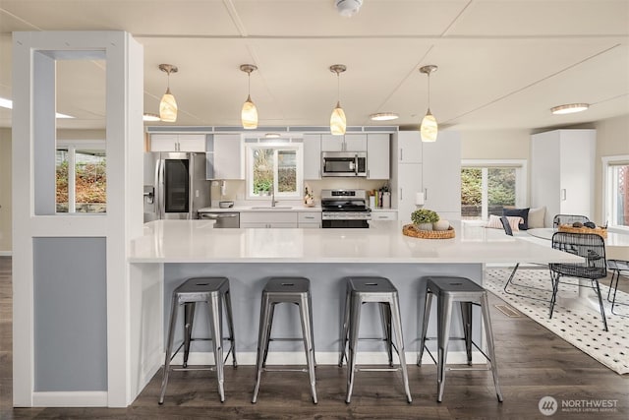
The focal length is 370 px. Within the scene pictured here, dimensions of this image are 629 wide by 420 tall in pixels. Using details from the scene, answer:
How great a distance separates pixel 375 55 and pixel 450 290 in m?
1.68

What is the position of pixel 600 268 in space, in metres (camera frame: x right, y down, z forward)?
(2.57, 0.52, 3.34)

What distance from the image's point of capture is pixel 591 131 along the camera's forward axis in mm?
5555

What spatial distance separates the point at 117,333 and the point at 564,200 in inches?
239

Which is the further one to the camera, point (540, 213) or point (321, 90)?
point (540, 213)

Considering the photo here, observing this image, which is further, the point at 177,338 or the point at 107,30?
the point at 177,338

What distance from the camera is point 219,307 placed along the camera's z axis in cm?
222

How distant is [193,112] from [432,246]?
11.7 ft

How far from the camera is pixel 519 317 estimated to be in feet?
11.4

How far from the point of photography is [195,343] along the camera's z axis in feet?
8.57

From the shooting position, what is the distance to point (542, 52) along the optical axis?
2607 mm

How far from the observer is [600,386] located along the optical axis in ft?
7.58

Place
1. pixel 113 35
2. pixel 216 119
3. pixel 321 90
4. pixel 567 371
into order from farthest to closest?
pixel 216 119, pixel 321 90, pixel 567 371, pixel 113 35

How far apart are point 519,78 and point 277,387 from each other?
10.3 feet

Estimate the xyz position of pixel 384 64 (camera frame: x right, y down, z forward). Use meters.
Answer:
(0.54, -1.11, 2.84)

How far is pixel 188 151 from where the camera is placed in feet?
18.7

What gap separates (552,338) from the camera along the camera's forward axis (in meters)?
3.01

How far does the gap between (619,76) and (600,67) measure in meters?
0.43

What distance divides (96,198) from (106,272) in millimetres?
5124

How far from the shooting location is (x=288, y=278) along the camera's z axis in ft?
8.08

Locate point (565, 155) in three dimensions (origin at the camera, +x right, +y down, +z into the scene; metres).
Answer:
(3.77, -0.81, 5.59)

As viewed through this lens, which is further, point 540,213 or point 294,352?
point 540,213

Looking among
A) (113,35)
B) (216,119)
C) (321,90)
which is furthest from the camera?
(216,119)
